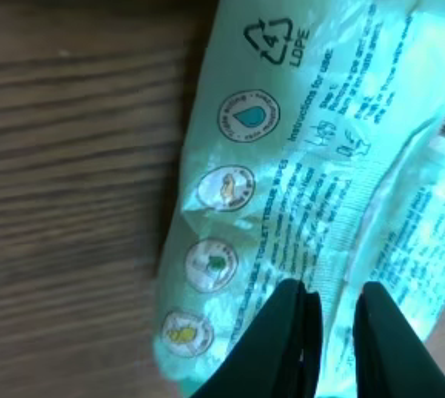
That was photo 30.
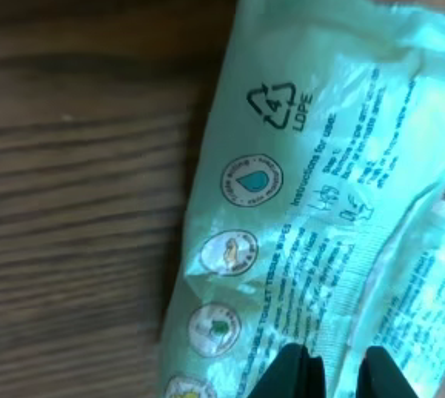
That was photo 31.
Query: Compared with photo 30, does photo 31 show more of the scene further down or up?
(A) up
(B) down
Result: A
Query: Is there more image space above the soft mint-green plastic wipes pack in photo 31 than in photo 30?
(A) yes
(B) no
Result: A
